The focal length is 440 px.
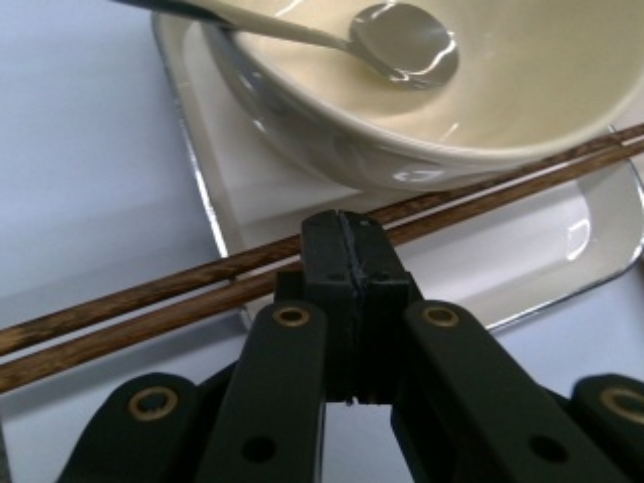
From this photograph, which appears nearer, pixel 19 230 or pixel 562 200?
pixel 19 230

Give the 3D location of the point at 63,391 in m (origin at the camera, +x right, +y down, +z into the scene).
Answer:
(-0.074, 0.043, 0.119)

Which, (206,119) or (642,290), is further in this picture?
(642,290)

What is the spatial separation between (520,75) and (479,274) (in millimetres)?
68

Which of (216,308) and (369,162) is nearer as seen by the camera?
(369,162)

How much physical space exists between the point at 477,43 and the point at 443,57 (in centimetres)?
1.3

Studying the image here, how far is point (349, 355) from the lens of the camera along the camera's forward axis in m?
0.082

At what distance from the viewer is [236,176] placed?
147mm

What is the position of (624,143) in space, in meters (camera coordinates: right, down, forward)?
(0.114, -0.037, 0.171)

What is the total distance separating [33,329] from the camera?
103 mm

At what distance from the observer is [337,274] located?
0.272ft

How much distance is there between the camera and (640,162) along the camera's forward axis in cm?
18.8

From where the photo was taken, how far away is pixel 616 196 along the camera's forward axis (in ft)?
0.558

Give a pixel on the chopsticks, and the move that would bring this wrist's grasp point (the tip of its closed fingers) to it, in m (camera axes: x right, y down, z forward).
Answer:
[164, 320], offset (-0.046, 0.020, 0.004)

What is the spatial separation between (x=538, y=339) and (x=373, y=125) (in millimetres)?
115

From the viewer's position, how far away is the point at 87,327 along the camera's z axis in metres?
0.117

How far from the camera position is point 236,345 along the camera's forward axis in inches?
5.24

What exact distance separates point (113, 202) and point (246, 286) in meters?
0.055
